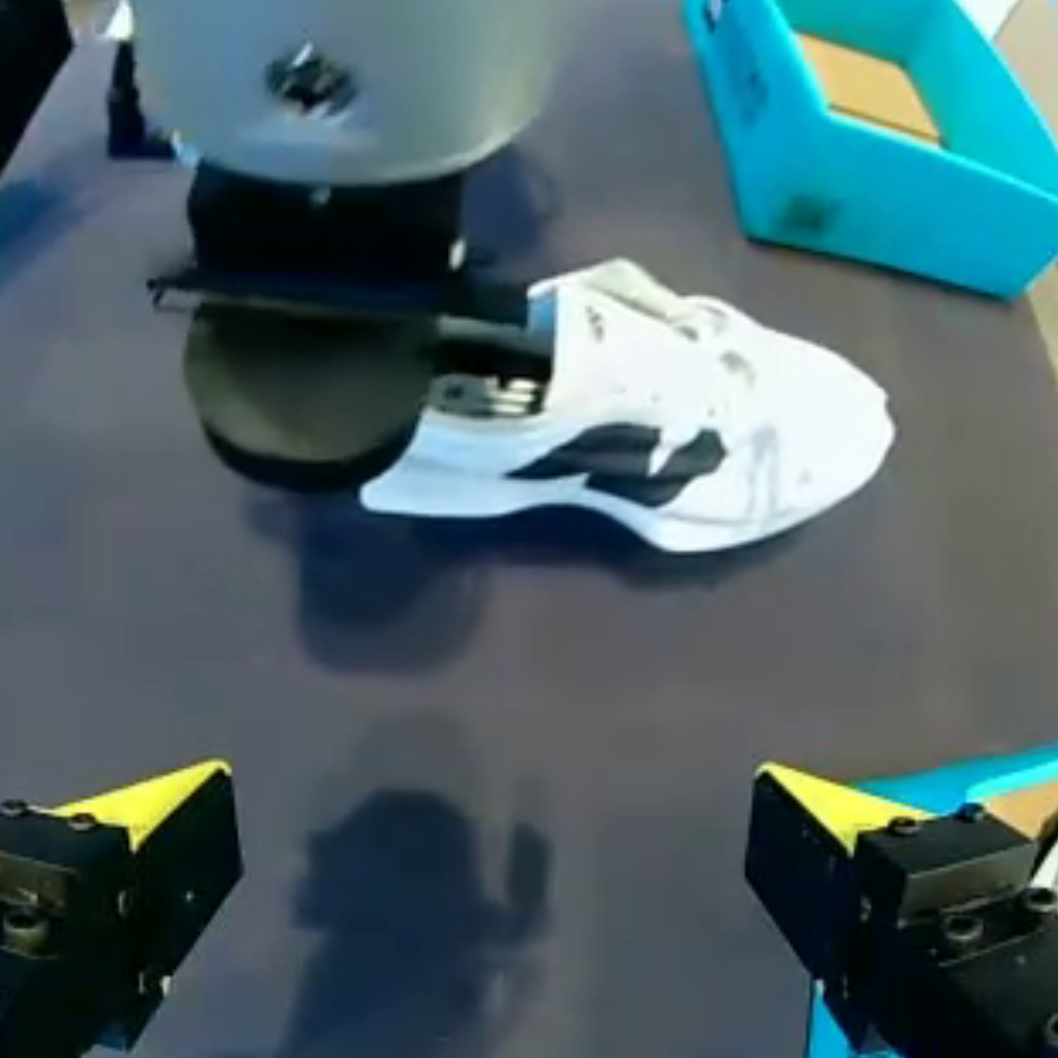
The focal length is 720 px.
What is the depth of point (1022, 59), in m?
1.393
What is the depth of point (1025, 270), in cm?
49.2
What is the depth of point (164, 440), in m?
0.417
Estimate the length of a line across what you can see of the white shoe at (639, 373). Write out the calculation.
Real span ≈ 12.1 cm
Edges: (619, 526), (653, 276)
Span in the image = sqrt((653 - 619)^2 + (526 - 276)^2) = 252 px
